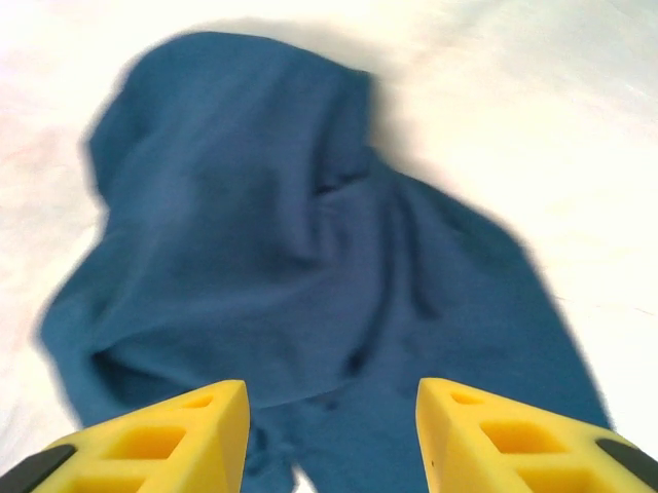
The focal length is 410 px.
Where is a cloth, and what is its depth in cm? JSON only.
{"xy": [265, 256], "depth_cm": 24.0}
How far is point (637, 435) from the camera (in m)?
0.187
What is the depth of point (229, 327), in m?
0.241
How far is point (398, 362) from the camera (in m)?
0.244
